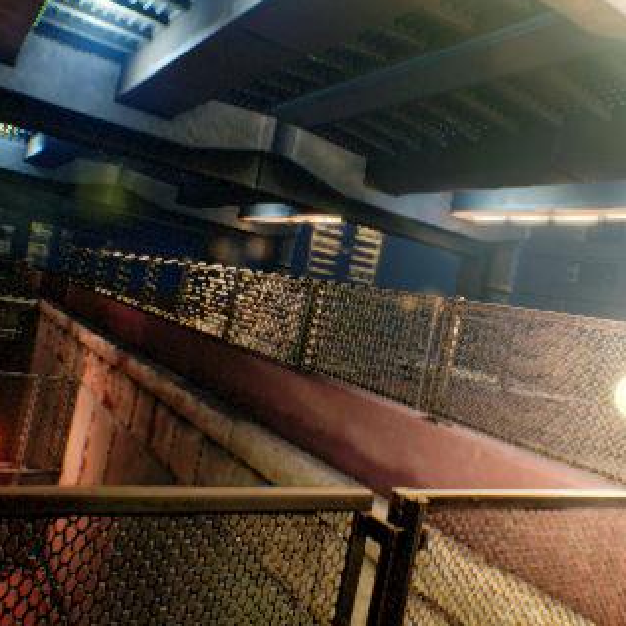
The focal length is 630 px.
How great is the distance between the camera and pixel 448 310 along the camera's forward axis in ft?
20.6

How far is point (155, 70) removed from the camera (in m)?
18.8

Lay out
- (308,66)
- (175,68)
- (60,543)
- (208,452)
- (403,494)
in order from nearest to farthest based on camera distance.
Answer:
(403,494)
(208,452)
(60,543)
(175,68)
(308,66)

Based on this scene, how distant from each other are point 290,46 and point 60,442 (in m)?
12.4

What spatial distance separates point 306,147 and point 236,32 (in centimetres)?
1263

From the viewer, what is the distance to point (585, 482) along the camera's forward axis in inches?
190

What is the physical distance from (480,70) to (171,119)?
11.9 meters

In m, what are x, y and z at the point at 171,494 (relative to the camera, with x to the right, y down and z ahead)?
(-0.47, 0.60, 2.21)

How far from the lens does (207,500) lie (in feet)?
7.47

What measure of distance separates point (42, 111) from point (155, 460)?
16537 millimetres

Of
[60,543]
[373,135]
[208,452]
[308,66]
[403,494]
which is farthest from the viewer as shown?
[373,135]

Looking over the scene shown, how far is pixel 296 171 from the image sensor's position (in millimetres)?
27608

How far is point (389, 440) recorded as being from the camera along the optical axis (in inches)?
261

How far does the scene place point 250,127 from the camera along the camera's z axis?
25.6m

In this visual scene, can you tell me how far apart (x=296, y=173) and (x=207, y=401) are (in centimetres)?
1943

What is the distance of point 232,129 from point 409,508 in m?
24.4

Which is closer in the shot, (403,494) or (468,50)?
(403,494)

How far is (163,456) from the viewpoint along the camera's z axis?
1142 centimetres

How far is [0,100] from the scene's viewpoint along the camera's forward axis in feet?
73.4

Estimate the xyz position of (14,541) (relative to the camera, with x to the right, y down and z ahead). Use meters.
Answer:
(-7.65, 5.84, 17.15)

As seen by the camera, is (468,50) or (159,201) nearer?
(468,50)

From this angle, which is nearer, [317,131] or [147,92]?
[147,92]

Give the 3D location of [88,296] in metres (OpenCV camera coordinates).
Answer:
(-6.73, -0.57, 19.48)
